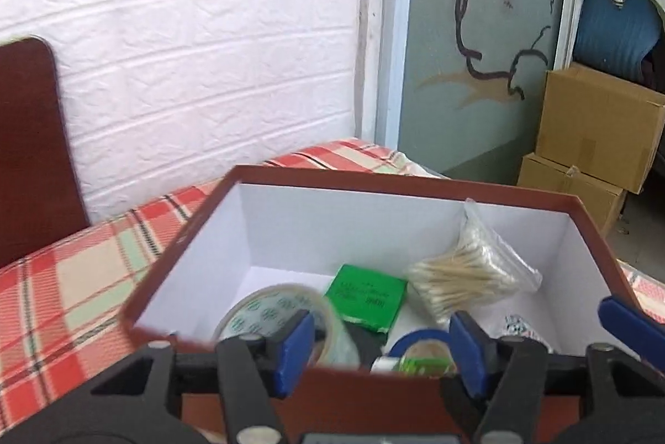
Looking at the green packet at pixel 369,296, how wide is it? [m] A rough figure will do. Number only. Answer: 0.06
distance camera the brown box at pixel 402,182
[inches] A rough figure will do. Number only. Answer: 12
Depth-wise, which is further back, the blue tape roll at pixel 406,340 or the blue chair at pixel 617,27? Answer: blue chair
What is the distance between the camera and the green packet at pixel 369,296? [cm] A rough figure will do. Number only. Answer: 32
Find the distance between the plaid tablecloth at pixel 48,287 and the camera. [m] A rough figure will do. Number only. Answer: 0.29
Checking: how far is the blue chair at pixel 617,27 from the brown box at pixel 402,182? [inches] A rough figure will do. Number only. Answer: 50
